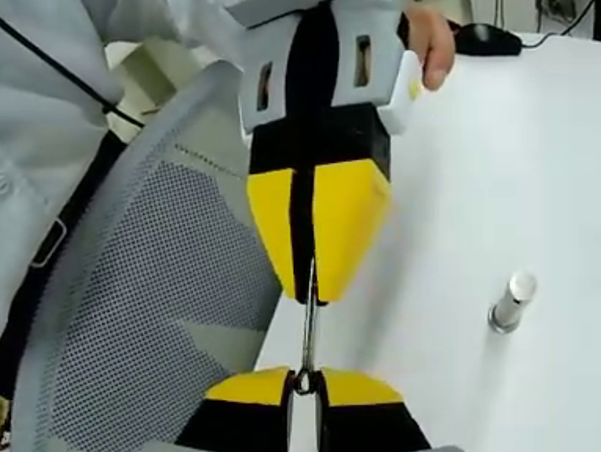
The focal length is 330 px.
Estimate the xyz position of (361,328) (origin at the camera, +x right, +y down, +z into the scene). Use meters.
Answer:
(0.048, 0.079, 0.245)

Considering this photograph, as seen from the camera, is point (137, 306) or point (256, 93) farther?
point (137, 306)

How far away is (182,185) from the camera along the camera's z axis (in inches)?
11.24

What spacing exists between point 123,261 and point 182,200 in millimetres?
78

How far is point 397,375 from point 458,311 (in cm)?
6.6

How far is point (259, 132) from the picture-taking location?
0.128 m

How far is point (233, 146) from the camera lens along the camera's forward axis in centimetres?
32.2

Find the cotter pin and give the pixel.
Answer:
(308,339)

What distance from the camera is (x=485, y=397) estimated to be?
0.590 ft

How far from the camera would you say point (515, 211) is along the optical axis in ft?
0.800

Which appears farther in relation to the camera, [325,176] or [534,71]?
[534,71]

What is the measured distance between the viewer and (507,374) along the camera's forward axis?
18.2 centimetres

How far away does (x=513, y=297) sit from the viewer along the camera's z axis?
0.157m

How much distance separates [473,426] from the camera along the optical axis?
0.566 feet

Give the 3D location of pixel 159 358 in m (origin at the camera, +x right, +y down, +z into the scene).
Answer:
(-0.124, 0.117, 0.257)

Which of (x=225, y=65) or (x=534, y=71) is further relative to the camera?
(x=534, y=71)

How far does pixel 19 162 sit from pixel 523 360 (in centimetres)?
36.4

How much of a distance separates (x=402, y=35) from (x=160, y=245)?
0.805ft
